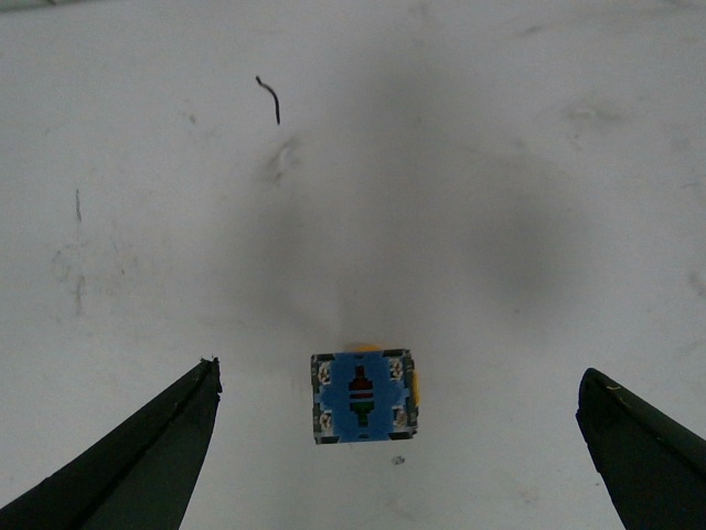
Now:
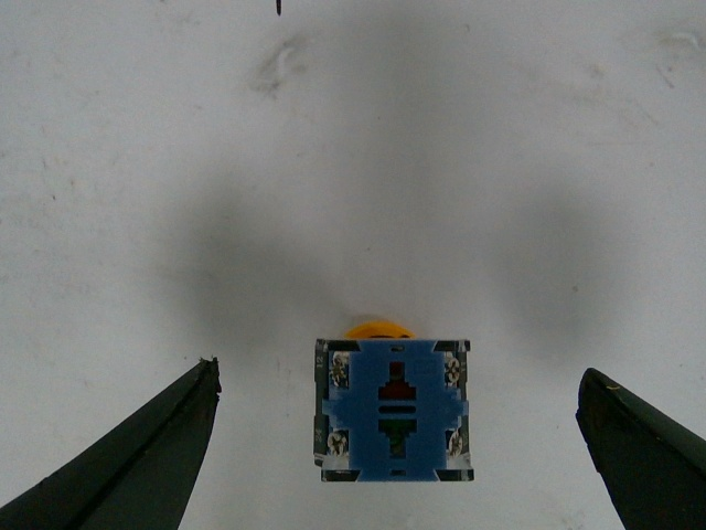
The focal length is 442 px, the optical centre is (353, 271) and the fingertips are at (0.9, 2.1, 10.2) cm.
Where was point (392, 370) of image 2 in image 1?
[356, 371]
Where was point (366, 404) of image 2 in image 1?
[341, 394]
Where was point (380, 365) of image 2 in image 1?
[348, 368]
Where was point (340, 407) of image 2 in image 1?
[325, 397]
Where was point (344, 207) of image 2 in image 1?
[335, 262]
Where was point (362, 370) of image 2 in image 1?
[337, 372]
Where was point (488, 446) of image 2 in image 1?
[458, 437]
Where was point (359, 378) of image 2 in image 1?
[336, 377]
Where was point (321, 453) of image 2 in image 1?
[317, 430]
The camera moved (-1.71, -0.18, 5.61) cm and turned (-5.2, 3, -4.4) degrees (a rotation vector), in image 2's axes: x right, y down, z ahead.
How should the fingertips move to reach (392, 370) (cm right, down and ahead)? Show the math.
Same point in image 1: (356, 371)
Lens distortion: small
Corrected for the turn = (356, 371) rotated by (5.2, -3, 4.4) degrees = (327, 329)
Disparity in x = 327 - 392 = -65 px
Pixels from centre = 327 - 353 = -26 px
Depth = (focal length × move right - pixels from centre × move ahead) / disparity = (442 × (-1.71) - (-26) × 5.61) / (-65) = (-755.82 - (-145.86)) / (-65) = -609.96 / (-65) = 9.4 cm
Right of the camera = (x - centre x) × depth / focal length = (392 - 353) × 9.4 / 442 = 0.8 cm
Down from the camera = (y - centre y) × depth / focal length = (370 - 271) × 9.4 / 442 = 2.1 cm
From the fingertips = (right, down, depth) - fingertips = (0.8, 2.1, 9.4) - (0.9, 2.1, 10.2) = (-0.1, 0.0, -0.8) cm
Between the fingers? yes
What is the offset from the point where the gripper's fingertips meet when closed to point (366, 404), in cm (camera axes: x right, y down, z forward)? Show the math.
Same point in image 1: (341, 394)
Lens distortion: small
Corrected for the turn = (341, 394) rotated by (5.2, -3, 4.4) degrees = (311, 350)
Disparity in x = 311 - 366 = -55 px
Pixels from centre = 311 - 353 = -42 px
Depth = (focal length × move right - pixels from centre × move ahead) / disparity = (442 × (-1.71) - (-42) × 5.61) / (-55) = (-755.82 - (-235.62)) / (-55) = -520.2 / (-55) = 9.5 cm
Right of the camera = (x - centre x) × depth / focal length = (366 - 353) × 9.5 / 442 = 0.3 cm
Down from the camera = (y - centre y) × depth / focal length = (404 - 271) × 9.5 / 442 = 2.9 cm
From the fingertips = (right, down, depth) - fingertips = (0.3, 2.9, 9.5) - (0.9, 2.1, 10.2) = (-0.6, 0.8, -0.7) cm
Between the fingers? yes
